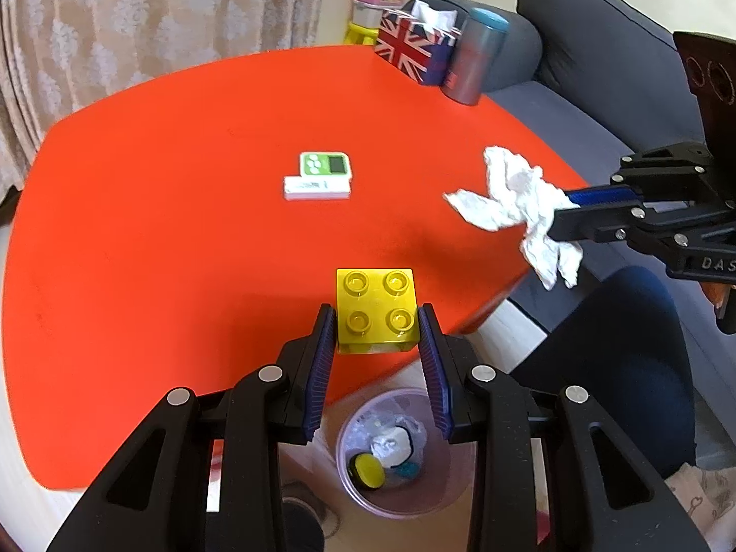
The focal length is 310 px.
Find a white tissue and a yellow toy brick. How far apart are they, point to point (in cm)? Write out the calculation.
White tissue: pixel (431, 20), depth: about 44.6 cm
Yellow toy brick: pixel (374, 301), depth: about 11.9 cm
Offset in the image plane: about 42.1 cm
Depth offset = 44.6 - 11.9 = 32.7 cm
Distance = sqrt(offset in the image plane^2 + depth offset^2) = sqrt(42.1^2 + 32.7^2) = 53.3 cm
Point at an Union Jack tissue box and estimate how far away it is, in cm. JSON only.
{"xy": [419, 51], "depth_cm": 43.9}
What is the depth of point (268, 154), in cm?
29.3
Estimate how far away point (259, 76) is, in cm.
40.0
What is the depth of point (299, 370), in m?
0.081
